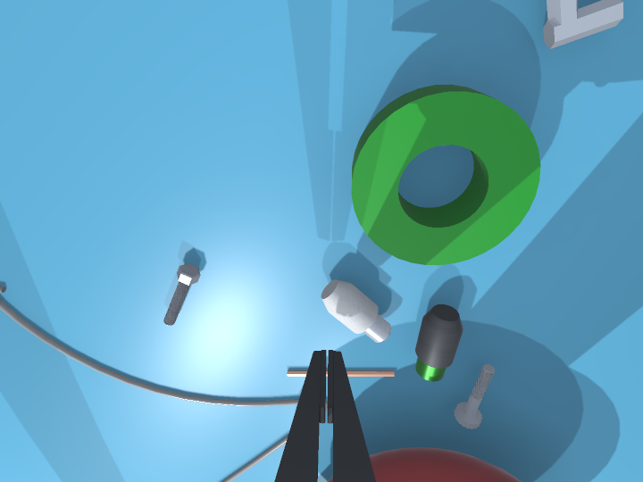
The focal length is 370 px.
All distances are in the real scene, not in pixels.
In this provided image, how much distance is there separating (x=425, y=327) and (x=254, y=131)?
0.117 m

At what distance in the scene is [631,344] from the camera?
187mm

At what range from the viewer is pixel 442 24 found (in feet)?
0.417

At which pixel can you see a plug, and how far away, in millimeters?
[354, 310], 169 millimeters

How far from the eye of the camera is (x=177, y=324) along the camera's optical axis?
20.4cm

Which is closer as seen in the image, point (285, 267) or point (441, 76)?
point (441, 76)

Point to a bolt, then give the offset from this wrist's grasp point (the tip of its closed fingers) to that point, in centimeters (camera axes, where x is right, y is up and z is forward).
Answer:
[185,279], offset (-6.7, 3.2, 1.5)

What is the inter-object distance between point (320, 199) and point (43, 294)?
162 mm

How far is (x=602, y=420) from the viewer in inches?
8.45

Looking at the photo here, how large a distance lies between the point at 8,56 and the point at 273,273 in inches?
5.37

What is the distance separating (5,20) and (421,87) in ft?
0.510

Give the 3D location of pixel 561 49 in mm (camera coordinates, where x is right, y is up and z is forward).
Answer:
(83, 66, 128)

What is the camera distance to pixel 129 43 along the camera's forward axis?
138mm

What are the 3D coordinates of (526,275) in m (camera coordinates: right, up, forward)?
(0.095, -0.016, 0.172)

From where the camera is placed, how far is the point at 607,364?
19.4cm

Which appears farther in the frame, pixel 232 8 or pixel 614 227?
pixel 614 227

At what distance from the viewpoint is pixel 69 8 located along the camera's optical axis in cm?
13.4

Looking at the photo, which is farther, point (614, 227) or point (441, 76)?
point (614, 227)

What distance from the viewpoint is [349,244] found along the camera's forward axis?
0.562 feet
